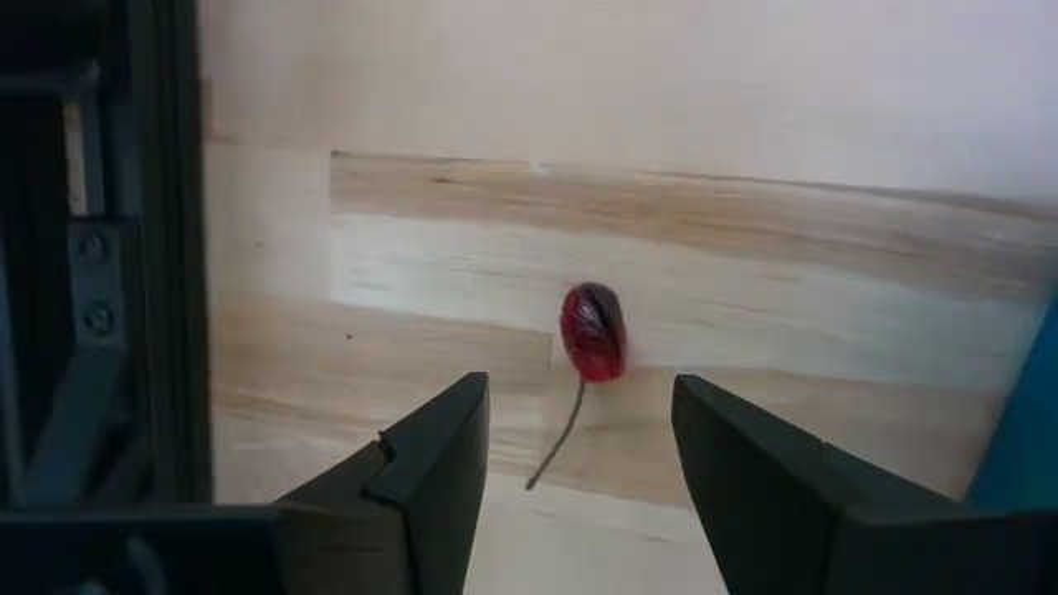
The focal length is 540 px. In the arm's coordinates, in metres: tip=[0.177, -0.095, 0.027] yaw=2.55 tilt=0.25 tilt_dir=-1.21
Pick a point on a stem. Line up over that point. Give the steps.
Stem: at (579, 400)
Where the gripper would land: (592, 366)
Offset right in the picture ≈ -0.005 m
Offset up in the picture ≈ -0.016 m
Picture right, in the arm's axes = (cos(yaw), sin(yaw)) = (cos(2.55), sin(2.55)) = (-0.830, 0.558)
Picture up, in the arm's axes = (-sin(yaw), cos(yaw)) = (-0.558, -0.830)
Move = offset right × picture right + offset up × picture up = -0.005 × (-0.830, 0.558) + (-0.016) × (-0.558, -0.830) = (0.013, 0.010) m
Target = tip + move = (0.177, -0.095) + (0.013, 0.010) = (0.190, -0.085) m
Distance to move = √(0.013² + 0.010²) = 0.016 m
Lined up to begin with (within 0.02 m)? 0.016 < 0.02, so yes
